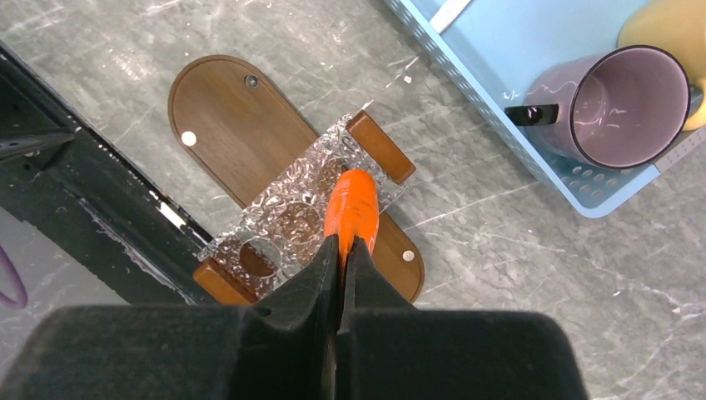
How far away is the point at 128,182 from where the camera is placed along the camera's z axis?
14.41 inches

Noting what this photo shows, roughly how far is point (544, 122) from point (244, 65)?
251mm

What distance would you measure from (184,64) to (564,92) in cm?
33.0

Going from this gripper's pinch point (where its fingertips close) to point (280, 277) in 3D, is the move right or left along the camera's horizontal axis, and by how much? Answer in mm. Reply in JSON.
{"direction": "left", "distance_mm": 60}

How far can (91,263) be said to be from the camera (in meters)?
0.384

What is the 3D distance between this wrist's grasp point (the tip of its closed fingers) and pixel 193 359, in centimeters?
11.9

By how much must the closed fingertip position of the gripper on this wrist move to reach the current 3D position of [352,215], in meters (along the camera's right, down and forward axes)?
(0.003, -0.011, 0.018)

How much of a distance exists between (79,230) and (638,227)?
590mm

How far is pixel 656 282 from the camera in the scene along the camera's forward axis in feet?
1.299

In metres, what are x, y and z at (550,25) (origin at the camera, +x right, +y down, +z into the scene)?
(0.175, -0.158, 0.327)

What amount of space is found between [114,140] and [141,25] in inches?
4.48

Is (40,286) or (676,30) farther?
(40,286)

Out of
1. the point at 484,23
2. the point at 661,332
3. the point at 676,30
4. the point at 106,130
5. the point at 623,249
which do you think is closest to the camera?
the point at 676,30

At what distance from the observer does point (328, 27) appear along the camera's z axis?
0.331 meters

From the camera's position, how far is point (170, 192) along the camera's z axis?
370 mm

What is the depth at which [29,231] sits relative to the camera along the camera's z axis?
37.6 centimetres

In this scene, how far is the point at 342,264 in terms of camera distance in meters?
0.117

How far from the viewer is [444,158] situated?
36.1 cm

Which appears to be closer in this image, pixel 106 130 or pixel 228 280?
pixel 228 280

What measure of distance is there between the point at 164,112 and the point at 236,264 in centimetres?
17.3

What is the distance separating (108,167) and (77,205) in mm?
53

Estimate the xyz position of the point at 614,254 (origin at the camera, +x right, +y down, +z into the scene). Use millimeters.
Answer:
(276, 61, 387)

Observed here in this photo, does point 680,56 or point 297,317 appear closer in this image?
point 297,317

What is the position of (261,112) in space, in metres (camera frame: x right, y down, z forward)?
(-0.088, -0.077, 0.324)

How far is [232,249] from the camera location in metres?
0.295

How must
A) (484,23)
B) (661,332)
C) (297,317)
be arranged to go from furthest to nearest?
(661,332), (484,23), (297,317)

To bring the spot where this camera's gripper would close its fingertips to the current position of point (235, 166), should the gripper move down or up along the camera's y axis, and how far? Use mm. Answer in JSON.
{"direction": "up", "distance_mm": 49}
